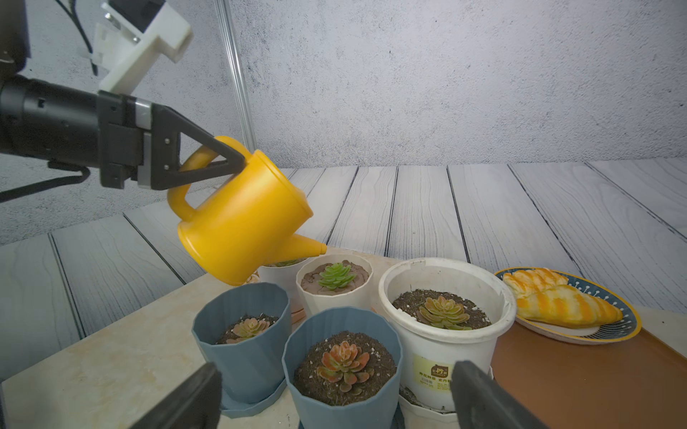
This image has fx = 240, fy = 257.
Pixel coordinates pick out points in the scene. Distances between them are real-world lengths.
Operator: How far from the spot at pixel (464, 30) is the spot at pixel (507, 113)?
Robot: 0.185 metres
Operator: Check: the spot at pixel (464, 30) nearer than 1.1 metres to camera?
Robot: yes
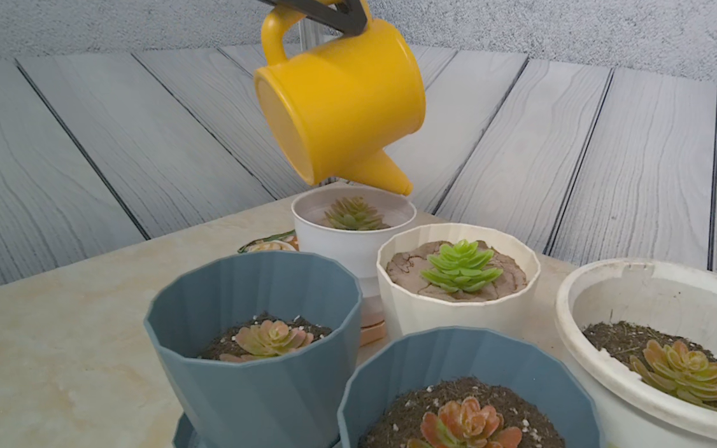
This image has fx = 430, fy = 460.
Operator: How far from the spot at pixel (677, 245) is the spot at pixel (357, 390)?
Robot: 0.487 metres
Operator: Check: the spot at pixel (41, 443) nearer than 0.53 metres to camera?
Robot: yes
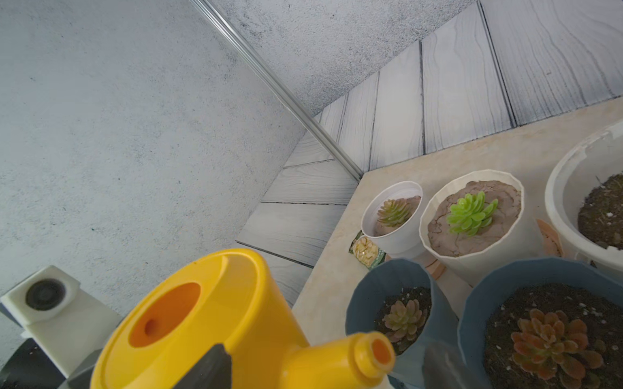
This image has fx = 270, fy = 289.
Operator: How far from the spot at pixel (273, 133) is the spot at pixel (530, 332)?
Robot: 0.782 metres
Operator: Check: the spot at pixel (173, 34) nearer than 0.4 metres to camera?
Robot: no
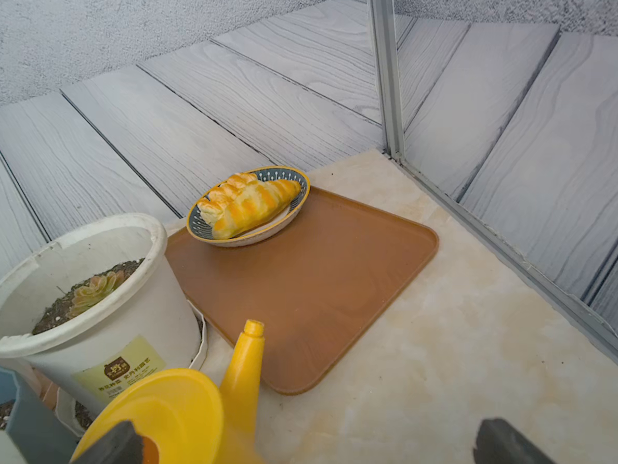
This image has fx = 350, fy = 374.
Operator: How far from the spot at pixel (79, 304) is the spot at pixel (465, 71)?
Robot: 0.516 metres
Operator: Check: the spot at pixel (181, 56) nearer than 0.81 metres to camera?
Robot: yes
